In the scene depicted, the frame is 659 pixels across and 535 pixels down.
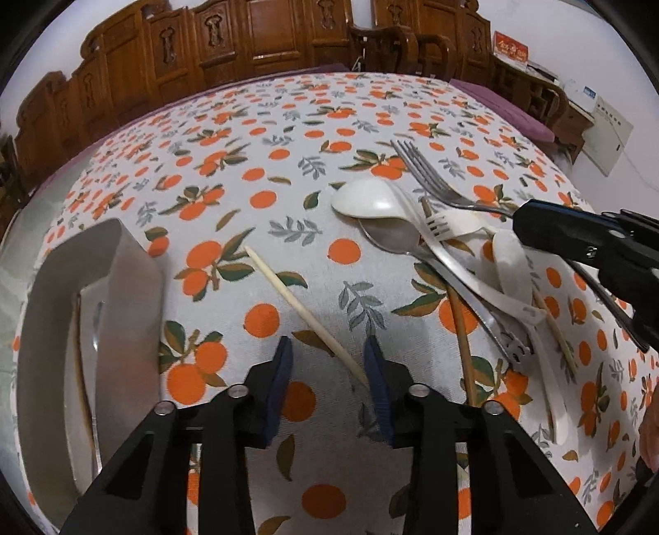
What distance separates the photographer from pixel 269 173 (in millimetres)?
210

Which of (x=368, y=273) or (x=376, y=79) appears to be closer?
(x=368, y=273)

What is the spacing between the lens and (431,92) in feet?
1.20

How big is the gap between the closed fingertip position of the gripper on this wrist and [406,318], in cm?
4.7

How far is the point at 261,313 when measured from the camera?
0.14 meters

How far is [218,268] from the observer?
0.519 ft

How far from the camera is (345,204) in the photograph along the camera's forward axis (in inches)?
6.84

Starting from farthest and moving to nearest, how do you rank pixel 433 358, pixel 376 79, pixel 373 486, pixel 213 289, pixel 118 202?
pixel 376 79, pixel 118 202, pixel 213 289, pixel 433 358, pixel 373 486

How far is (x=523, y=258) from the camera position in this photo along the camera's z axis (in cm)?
14.6

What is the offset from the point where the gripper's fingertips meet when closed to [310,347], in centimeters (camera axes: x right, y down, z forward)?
(-1.0, 0.1, 0.1)

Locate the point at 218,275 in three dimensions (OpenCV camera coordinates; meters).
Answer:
(-0.073, -0.003, 0.155)

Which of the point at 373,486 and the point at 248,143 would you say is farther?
the point at 248,143

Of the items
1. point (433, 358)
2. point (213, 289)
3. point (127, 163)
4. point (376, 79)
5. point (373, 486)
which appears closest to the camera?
point (373, 486)

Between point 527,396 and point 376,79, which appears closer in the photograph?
point 527,396

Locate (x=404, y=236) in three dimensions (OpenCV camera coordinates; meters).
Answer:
(0.052, -0.030, 0.167)

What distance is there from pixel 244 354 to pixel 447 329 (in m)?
0.12

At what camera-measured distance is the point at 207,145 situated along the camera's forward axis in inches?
9.86

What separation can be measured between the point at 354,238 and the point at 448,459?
14.3 cm

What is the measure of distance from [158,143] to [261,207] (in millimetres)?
270

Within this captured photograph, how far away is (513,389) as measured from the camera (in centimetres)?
11.2

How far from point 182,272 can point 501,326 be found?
21.7 centimetres

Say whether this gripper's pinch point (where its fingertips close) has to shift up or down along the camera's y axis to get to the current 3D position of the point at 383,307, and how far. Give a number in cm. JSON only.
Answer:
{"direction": "up", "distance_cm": 1.9}

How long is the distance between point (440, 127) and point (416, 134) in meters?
0.06

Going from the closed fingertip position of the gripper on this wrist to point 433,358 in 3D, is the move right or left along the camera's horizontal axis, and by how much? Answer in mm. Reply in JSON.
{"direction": "right", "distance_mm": 58}

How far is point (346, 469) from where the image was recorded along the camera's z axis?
0.322ft

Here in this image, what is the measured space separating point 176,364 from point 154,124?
48.3cm

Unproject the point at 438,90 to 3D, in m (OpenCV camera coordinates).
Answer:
(0.231, -0.399, 0.384)
